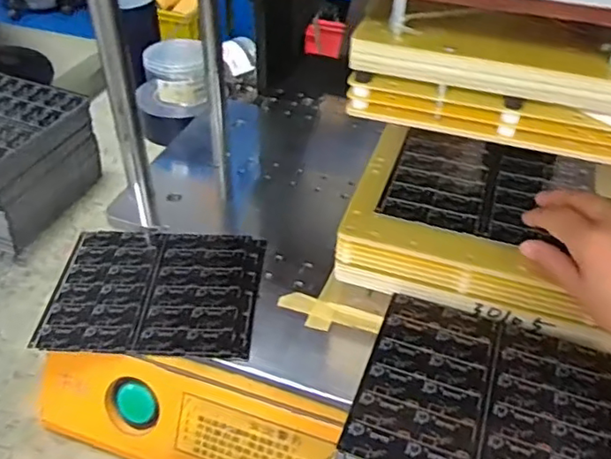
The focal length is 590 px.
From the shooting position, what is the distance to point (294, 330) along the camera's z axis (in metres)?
0.492

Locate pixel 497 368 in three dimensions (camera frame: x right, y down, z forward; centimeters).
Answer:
(13.3, 9.6, 40.9)

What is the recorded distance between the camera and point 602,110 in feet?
1.087

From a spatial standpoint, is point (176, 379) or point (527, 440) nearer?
point (527, 440)

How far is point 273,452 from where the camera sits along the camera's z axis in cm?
44.1

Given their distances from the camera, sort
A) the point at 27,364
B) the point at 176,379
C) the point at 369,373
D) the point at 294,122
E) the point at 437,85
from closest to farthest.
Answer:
1. the point at 437,85
2. the point at 369,373
3. the point at 176,379
4. the point at 27,364
5. the point at 294,122

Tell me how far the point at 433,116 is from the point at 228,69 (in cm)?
50.6

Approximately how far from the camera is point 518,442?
369 mm

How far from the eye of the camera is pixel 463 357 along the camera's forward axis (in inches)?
16.43

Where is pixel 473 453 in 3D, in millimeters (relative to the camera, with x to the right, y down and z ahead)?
(103, 137, 361)

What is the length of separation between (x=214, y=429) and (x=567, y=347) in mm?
267

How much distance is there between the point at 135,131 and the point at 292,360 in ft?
0.864

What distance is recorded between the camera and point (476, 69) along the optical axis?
1.142ft

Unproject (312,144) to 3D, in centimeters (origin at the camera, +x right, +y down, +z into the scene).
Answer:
(1.0, -13.5, 93.9)

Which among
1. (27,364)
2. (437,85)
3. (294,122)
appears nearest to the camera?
(437,85)

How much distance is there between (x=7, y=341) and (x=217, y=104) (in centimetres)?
34.2

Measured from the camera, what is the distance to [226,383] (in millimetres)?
448

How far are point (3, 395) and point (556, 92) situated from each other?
1.653ft

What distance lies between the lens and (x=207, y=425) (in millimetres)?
453

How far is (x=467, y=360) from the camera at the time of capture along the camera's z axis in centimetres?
41.4

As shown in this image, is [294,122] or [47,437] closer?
[47,437]

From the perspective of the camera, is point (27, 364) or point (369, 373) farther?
point (27, 364)

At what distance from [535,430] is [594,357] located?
0.263 ft
